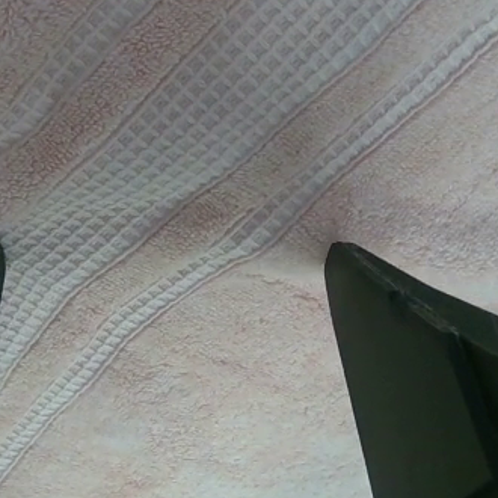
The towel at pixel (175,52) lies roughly 51 mm from the fingertips.
